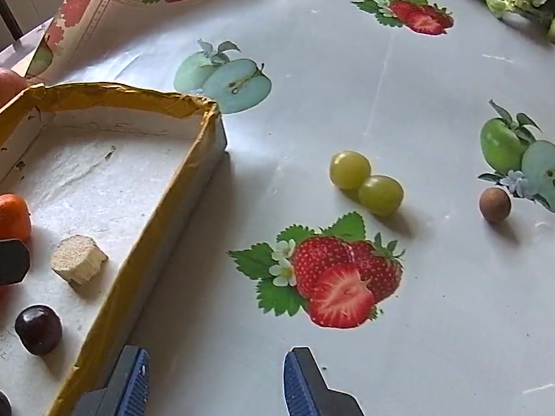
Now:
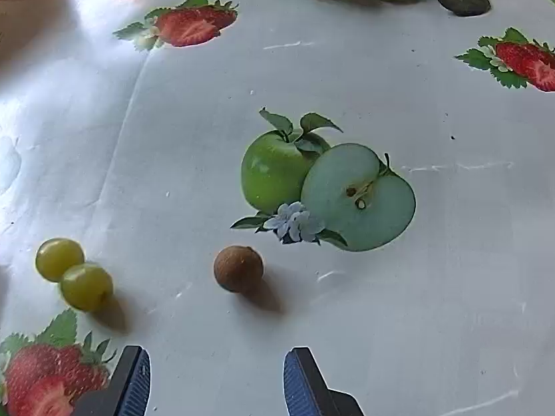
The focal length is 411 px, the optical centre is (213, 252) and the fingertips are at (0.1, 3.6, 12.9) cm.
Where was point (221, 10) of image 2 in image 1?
[440, 12]
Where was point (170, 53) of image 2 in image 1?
[411, 35]
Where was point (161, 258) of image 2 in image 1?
[429, 187]
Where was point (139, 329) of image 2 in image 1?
[421, 236]
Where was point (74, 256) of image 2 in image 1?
[367, 169]
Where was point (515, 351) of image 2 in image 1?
out of view
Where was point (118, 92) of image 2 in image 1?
[370, 53]
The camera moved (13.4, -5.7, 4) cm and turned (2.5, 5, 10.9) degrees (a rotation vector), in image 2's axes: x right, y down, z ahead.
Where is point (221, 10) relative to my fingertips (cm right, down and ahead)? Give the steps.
In image 1: (440, 12)
Lens distortion: too large to triangulate
Depth ≈ 27.8 cm
Right of the camera ≈ 0.6 cm
Down from the camera ≈ -18.7 cm
From the fingertips = (right, down, depth) - fingertips = (0.6, -18.7, 27.8) - (0.1, 3.6, 12.9) = (0.5, -22.3, 14.9) cm
Would the fingertips close on that exact spot? no
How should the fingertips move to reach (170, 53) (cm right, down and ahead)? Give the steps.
In image 1: (411, 35)
Lens distortion: too large to triangulate
Depth ≈ 26.5 cm
Right of the camera ≈ -3.0 cm
Down from the camera ≈ -14.0 cm
From the fingertips = (right, down, depth) - fingertips = (-3.0, -14.0, 26.5) - (0.1, 3.6, 12.9) = (-3.1, -17.6, 13.6) cm
Would the fingertips close on that exact spot? no
